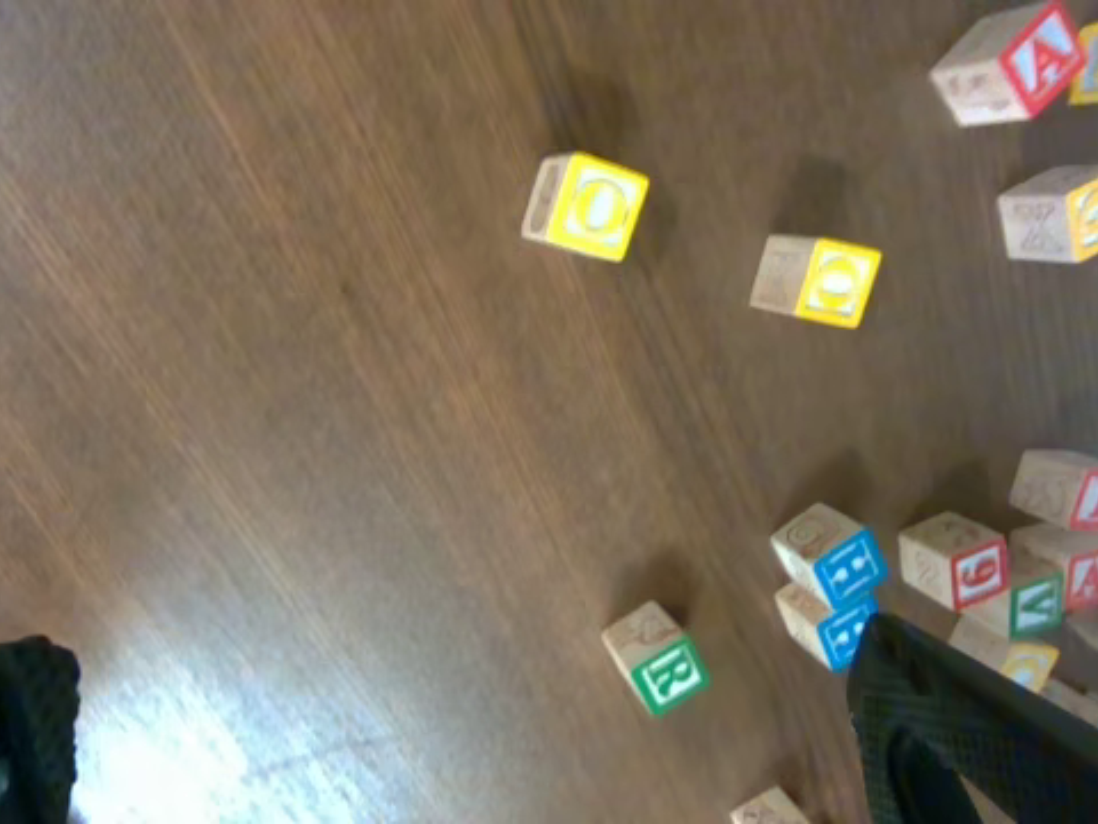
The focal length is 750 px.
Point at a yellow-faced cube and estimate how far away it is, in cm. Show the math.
Position in the image: (589, 193)
Edge pixels: (533, 189), (636, 221)
Apparent size = √((636 - 533)² + (221 - 189)²) = 108 px
Actual size ≈ 3.9 cm
Distance = focal length × actual size / apparent size = 750 × 3.9 / 108 = 27.1 cm
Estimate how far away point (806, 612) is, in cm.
34.2
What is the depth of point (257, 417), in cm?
28.5
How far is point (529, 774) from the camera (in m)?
0.358
